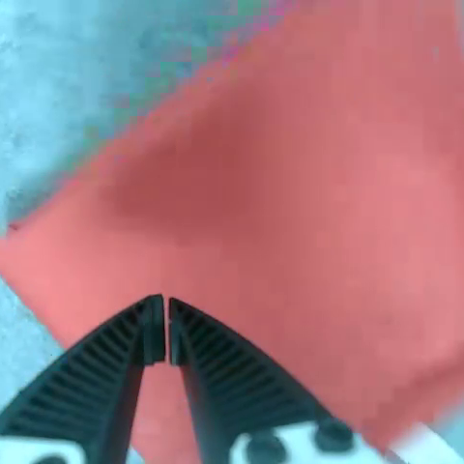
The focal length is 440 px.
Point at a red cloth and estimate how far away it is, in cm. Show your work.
Position in the image: (308, 193)
Edges: (183, 85), (442, 411)
Size in the image = sqrt((442 - 183)**2 + (411 - 85)**2) = 416 px
Real size ~ 16.9 cm
Distance = focal length * real size / size in the image = 440 * 16.9 / 416 = 17.9 cm
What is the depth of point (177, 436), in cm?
18.9
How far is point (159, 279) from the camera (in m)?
0.18
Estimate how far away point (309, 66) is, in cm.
16.1
